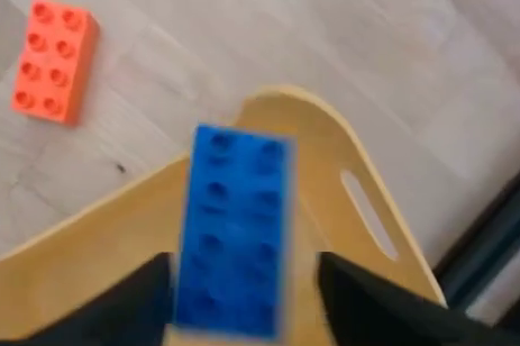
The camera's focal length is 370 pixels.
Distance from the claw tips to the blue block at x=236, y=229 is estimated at 0.014 metres.
